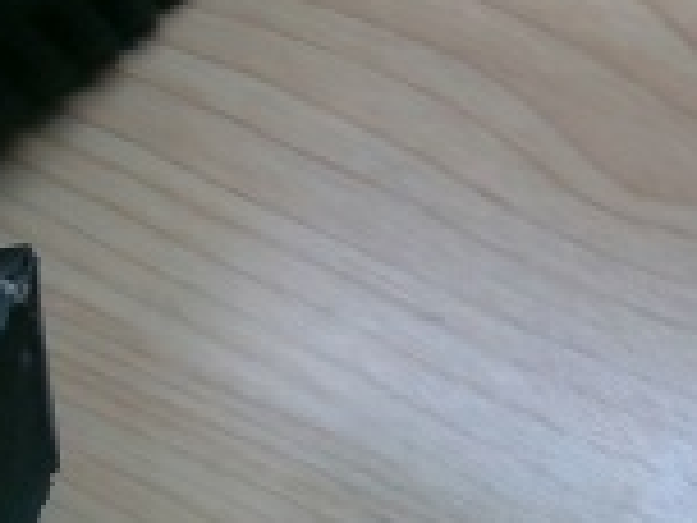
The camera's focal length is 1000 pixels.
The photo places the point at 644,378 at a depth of 12.2 centimeters.
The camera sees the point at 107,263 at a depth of 14.6 centimeters.
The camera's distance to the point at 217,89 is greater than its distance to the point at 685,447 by 4.1 centimeters.
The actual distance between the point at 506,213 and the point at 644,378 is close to 3.0 centimeters.
